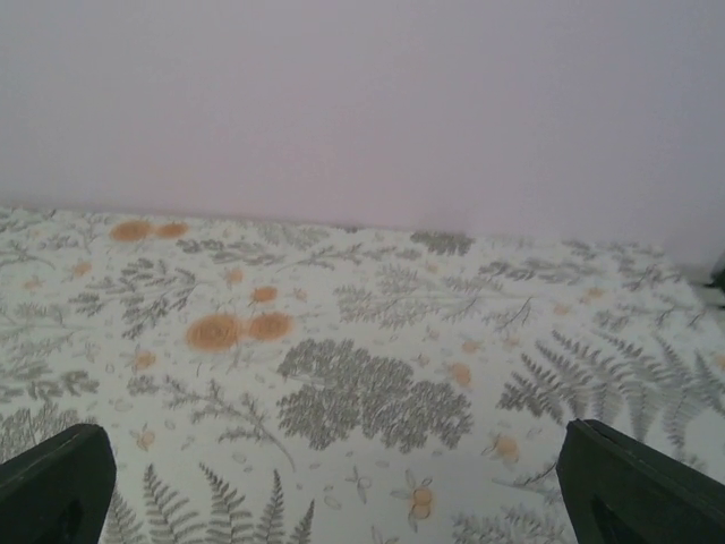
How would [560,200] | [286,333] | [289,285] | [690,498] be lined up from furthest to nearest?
[560,200], [289,285], [286,333], [690,498]

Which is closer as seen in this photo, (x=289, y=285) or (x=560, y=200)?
(x=289, y=285)

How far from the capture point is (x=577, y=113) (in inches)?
15.69

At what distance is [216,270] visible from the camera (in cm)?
41.5

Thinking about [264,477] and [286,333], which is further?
[286,333]

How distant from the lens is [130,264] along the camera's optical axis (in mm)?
418

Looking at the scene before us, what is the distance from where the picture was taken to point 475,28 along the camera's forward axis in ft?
1.21

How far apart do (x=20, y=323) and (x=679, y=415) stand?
0.46m

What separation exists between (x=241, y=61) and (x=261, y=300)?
19.9cm

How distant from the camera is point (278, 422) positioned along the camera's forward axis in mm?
294

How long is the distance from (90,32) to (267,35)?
0.506ft

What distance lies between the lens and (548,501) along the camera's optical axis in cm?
26.1

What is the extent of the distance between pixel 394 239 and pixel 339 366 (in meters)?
0.17

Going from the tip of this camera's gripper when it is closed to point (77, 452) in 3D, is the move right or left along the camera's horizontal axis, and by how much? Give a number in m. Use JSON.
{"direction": "left", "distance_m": 0.046}

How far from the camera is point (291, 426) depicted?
291mm

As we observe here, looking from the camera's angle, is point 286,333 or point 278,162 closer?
point 286,333

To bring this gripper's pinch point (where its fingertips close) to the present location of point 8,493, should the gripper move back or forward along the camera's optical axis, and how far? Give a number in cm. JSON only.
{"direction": "back", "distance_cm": 3.0}

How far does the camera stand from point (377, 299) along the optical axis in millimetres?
390

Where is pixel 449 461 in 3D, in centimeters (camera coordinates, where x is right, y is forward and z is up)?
(4.8, 27.7, -10.7)

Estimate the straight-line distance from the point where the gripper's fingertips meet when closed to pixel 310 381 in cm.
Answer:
23.0

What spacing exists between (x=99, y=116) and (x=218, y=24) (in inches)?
5.95

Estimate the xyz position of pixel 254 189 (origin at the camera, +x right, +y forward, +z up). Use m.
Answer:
(-0.106, 0.469, 0.080)

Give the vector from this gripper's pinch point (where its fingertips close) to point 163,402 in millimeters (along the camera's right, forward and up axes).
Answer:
(-123, 207, -49)

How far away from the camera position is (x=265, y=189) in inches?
18.41

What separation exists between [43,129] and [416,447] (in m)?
0.45

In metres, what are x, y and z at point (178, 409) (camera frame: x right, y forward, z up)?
(-0.116, 0.298, -0.087)

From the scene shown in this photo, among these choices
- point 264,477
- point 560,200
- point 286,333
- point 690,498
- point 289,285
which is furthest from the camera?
point 560,200
